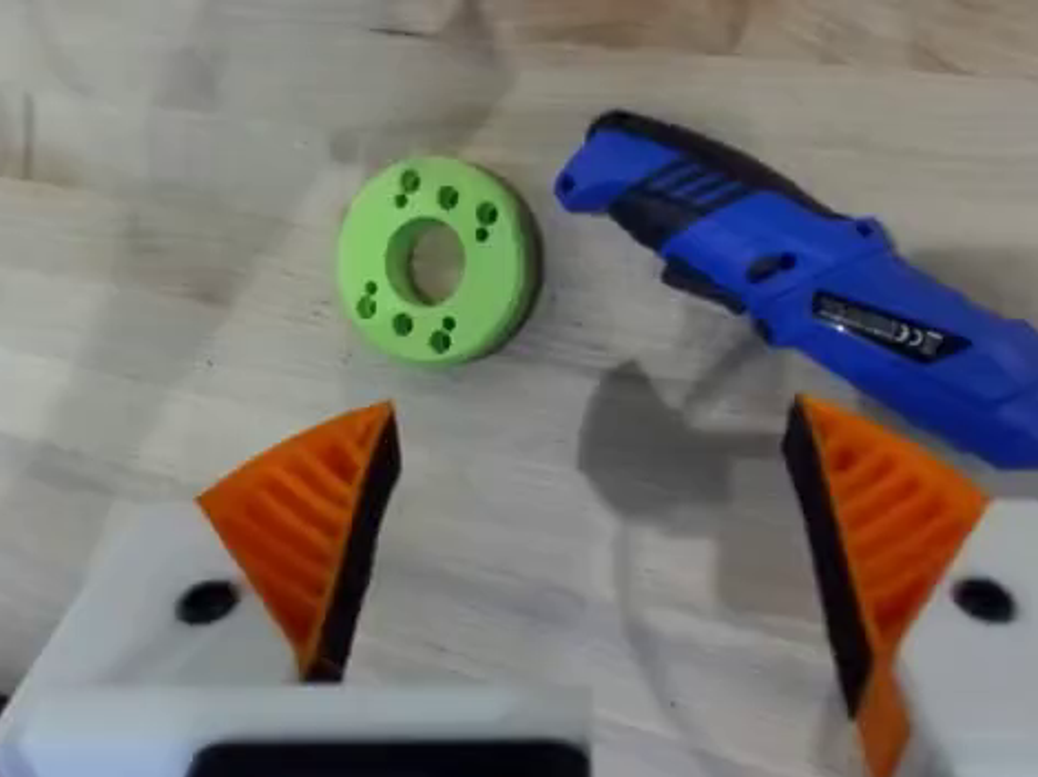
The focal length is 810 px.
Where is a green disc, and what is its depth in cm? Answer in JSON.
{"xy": [428, 189], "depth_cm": 34.2}
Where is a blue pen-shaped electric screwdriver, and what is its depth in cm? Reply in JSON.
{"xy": [802, 266], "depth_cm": 27.8}
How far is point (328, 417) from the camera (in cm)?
38.6
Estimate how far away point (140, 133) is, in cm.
40.8
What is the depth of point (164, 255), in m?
0.408
